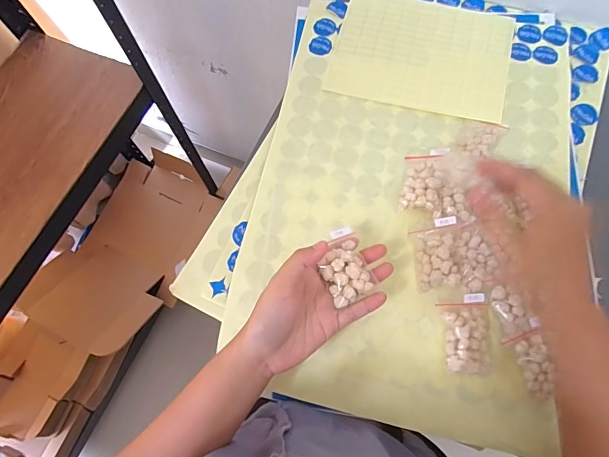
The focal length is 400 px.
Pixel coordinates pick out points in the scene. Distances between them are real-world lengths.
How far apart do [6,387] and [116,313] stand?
32.0cm

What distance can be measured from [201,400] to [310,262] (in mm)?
131

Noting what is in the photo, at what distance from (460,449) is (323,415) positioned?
1.605 feet

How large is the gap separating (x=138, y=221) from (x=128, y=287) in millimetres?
210

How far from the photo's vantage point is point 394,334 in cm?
36.9

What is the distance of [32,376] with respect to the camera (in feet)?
3.574

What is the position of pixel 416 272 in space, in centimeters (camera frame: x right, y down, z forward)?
(11.0, 4.3, 38.7)

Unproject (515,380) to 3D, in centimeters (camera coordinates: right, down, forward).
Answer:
(18.7, 13.5, 35.0)

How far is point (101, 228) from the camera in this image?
49.00 inches

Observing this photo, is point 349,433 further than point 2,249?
No

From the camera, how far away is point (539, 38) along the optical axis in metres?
0.488

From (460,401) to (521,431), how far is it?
5.8 centimetres

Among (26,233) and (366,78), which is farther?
(26,233)

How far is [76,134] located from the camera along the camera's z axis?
0.730m

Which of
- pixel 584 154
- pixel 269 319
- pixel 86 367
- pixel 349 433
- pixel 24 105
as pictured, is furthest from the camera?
pixel 86 367

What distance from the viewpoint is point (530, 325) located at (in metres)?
0.348

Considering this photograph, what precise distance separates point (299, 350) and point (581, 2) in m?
0.539

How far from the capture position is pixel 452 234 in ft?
1.252

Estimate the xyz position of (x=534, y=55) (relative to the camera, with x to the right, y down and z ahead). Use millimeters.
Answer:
(279, -211, 480)

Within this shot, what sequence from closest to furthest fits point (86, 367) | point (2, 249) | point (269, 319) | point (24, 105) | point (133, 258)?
point (269, 319) < point (2, 249) < point (24, 105) < point (86, 367) < point (133, 258)

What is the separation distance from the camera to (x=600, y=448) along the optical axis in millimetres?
273

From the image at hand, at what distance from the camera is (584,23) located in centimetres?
49.1

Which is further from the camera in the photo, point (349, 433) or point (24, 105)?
point (24, 105)
